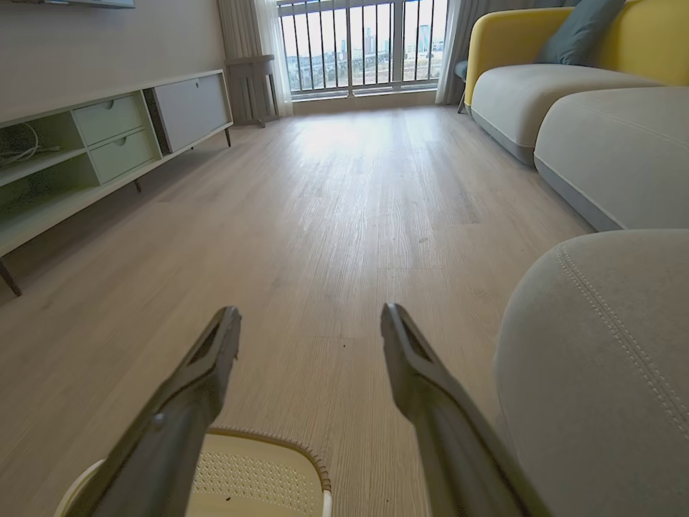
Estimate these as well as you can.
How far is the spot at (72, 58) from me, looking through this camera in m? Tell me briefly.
The depth of the spot at (72, 58) is 1.48m.
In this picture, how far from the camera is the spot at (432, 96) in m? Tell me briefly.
The estimated depth of the spot at (432, 96) from the camera is 3.39m.
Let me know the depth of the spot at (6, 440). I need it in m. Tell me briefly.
The range from the camera to the spot at (6, 440) is 0.61m.
